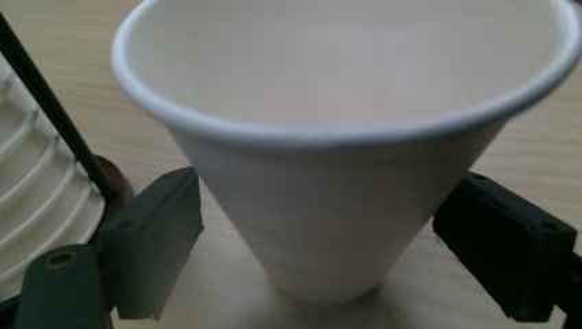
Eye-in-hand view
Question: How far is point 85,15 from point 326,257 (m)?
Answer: 0.455 m

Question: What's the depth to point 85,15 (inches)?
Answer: 14.8 in

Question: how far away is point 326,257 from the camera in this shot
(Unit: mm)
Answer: 79 mm

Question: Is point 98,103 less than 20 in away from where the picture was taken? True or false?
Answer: True

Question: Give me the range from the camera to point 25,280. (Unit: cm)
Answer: 5.4 cm

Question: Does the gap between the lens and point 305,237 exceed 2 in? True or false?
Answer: True

